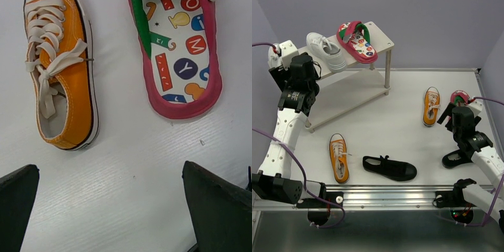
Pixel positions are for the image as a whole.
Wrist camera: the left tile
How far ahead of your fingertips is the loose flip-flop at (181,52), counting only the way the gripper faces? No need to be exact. Around 17 centimetres
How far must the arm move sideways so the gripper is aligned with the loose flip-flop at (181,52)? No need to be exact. 8 centimetres right
